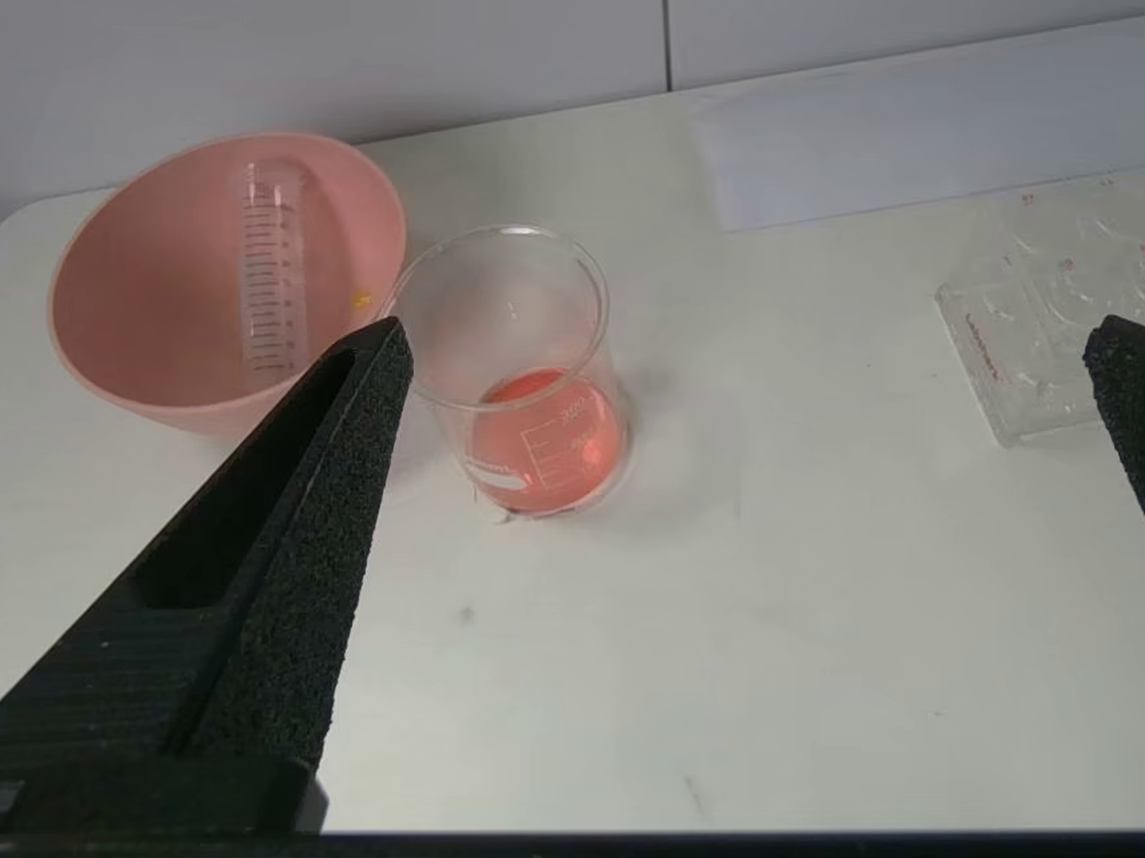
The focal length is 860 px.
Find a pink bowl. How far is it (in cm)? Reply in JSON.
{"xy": [126, 296], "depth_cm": 39.0}
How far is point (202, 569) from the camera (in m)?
0.078
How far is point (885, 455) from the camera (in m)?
0.390
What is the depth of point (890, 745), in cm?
33.0
